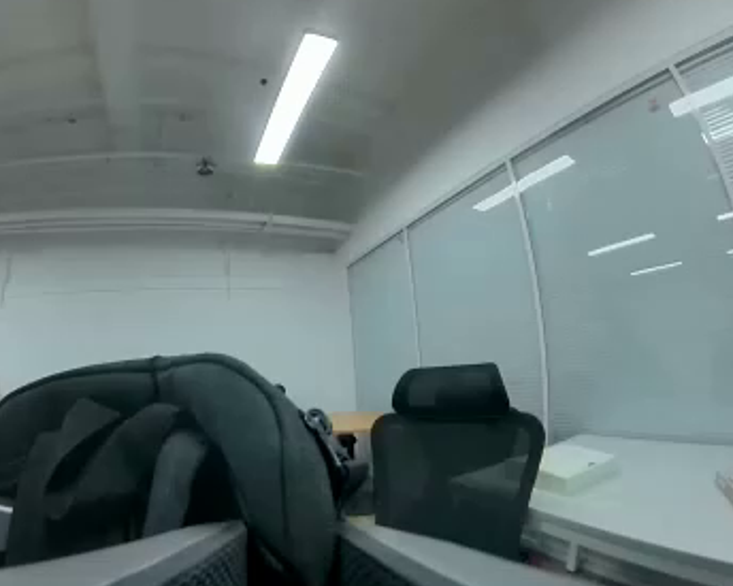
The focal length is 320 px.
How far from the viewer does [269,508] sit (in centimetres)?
8.1

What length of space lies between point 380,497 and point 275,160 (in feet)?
7.81

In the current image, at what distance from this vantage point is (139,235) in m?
2.86

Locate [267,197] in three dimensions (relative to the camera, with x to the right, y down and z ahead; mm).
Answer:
(-1031, -1072, 3416)

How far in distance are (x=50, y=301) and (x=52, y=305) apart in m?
0.06

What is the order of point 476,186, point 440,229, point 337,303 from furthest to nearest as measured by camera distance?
point 337,303 → point 440,229 → point 476,186

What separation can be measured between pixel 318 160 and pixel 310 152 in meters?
0.13

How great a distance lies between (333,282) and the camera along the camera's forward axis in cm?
373.3

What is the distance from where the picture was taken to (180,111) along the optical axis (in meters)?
2.64

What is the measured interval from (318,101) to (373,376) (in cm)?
258.7

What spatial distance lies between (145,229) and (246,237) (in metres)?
1.07

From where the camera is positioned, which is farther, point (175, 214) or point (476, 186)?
point (175, 214)

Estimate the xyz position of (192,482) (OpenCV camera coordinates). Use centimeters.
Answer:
(-6.0, 6.6, 8.8)

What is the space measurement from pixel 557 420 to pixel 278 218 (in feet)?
9.15

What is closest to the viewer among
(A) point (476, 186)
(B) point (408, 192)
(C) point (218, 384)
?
(C) point (218, 384)

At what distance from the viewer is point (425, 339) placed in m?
2.55

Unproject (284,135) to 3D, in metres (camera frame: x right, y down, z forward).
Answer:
(-0.522, -1.116, 2.170)

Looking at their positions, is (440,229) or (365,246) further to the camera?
(365,246)

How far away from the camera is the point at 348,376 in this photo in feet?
11.41

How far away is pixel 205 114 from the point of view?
2.75 meters

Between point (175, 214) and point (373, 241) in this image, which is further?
point (373, 241)

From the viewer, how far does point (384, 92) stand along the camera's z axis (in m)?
2.79

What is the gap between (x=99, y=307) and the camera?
97.27 inches
